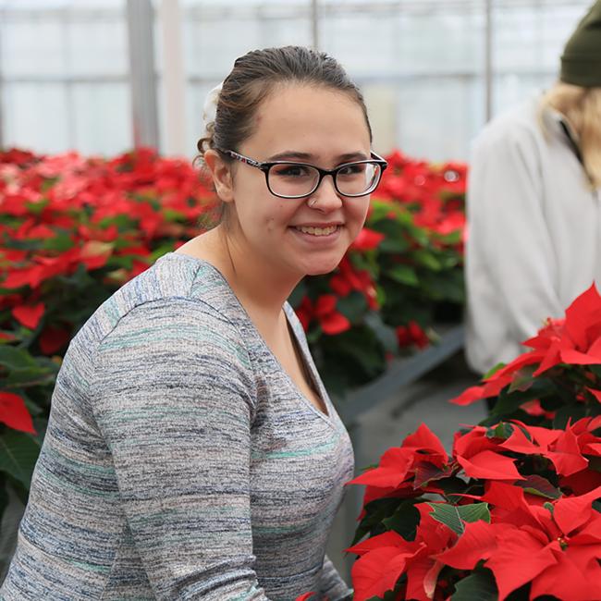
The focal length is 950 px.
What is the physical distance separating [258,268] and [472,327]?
5.70 feet

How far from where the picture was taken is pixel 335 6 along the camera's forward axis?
876cm

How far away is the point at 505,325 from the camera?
291 cm

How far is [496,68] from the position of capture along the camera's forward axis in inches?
344

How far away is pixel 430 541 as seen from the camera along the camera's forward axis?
3.59 feet

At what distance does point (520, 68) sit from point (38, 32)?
16.5 ft

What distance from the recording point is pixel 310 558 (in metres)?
1.44

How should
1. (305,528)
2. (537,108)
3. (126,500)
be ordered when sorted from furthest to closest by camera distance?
(537,108)
(305,528)
(126,500)

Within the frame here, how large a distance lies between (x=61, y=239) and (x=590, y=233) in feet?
4.72

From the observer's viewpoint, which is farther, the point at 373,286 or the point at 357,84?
the point at 373,286

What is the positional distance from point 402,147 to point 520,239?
258 inches

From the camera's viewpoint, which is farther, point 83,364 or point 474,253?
point 474,253

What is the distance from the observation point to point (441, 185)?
4754 millimetres

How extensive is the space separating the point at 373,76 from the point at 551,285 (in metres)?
6.57

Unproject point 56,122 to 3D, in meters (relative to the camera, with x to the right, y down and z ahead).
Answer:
(-2.56, -1.87, 9.97)

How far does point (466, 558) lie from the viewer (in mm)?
1017

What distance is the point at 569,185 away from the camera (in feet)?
8.71

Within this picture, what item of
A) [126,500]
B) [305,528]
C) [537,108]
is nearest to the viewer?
[126,500]

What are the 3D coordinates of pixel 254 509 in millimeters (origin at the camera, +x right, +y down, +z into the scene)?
(-62, 284, 1295)

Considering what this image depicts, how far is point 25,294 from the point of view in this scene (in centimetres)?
234

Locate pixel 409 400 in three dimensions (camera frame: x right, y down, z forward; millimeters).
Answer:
(598, 552, 5227)

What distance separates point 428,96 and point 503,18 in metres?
0.98

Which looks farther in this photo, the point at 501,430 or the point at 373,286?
the point at 373,286
